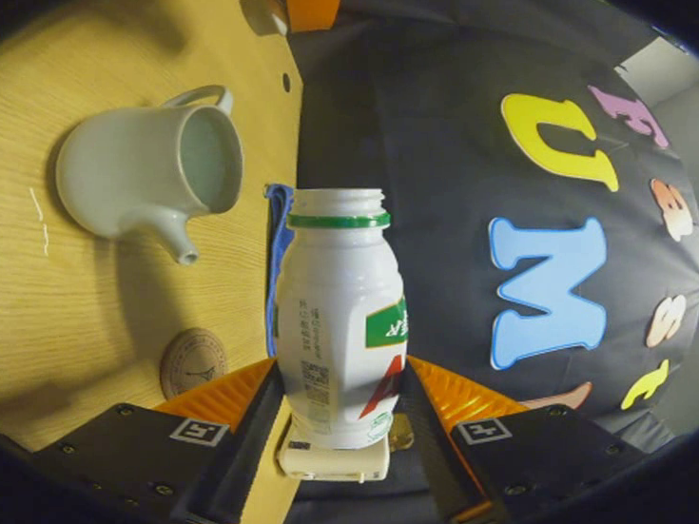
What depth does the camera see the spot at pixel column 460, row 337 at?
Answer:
0.491 metres
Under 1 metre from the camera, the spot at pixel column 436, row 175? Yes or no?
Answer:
yes
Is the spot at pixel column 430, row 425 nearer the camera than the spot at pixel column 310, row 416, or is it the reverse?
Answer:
the spot at pixel column 430, row 425
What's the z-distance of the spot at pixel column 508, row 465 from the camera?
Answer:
0.054 metres
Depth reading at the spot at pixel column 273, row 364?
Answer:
0.134 metres
